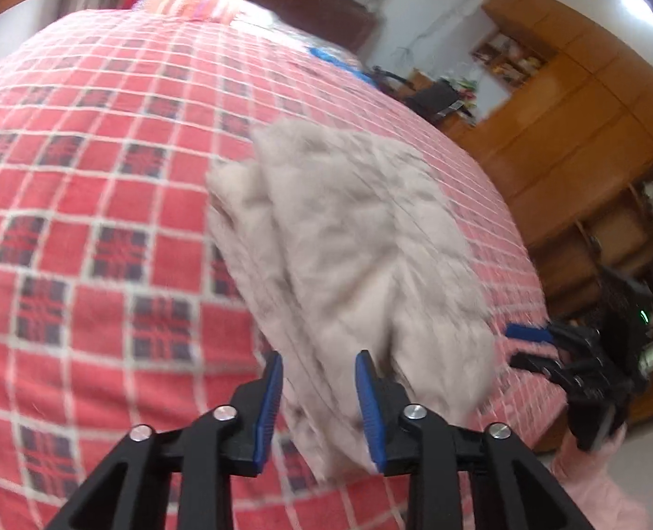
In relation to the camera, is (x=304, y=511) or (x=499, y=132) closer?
(x=304, y=511)

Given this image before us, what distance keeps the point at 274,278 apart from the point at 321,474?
0.447ft

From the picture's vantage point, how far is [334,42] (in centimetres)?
202.9

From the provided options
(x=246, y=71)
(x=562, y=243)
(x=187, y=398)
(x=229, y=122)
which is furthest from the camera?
(x=562, y=243)

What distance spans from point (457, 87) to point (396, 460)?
3.494 meters

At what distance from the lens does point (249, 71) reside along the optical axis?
383 mm

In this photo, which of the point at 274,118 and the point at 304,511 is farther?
the point at 274,118

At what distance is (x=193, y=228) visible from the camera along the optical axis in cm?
20.6

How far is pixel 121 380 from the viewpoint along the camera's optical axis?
0.430 ft

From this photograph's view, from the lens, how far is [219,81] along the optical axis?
0.324m

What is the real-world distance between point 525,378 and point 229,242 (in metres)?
0.556

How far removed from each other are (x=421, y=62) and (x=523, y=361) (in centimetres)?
318.4

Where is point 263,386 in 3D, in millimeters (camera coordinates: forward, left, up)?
(85, 20, -39)

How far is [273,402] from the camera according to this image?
80 mm

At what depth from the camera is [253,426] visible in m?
0.067

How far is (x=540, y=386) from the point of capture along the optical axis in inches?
17.91

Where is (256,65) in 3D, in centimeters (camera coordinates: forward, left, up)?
(41.0, 12.2, 36.2)

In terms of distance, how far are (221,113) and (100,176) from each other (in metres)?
0.170

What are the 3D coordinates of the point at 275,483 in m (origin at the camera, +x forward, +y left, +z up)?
(0.150, 0.034, -0.148)

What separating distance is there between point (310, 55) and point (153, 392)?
2.539ft

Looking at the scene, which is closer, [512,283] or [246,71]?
[246,71]

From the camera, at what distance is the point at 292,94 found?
1.321 feet

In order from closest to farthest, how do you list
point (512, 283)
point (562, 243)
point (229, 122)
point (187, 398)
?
1. point (187, 398)
2. point (229, 122)
3. point (512, 283)
4. point (562, 243)
